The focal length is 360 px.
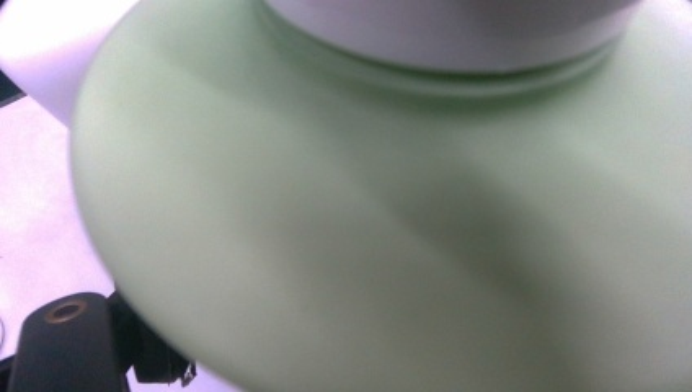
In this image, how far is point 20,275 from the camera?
0.809 feet

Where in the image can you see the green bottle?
(368,227)

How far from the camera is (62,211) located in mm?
273

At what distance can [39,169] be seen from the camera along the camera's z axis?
0.293 metres

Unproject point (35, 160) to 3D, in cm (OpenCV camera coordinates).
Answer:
(-26.2, -2.9, 29.8)

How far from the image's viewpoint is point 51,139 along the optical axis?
12.19 inches

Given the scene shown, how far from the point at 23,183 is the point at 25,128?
6.4cm

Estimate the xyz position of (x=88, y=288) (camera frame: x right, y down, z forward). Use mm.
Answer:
(-177, 64, 243)

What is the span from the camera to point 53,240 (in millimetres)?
261

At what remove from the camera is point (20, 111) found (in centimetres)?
32.5

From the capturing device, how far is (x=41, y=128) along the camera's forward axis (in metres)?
0.316

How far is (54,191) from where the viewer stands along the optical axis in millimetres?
282
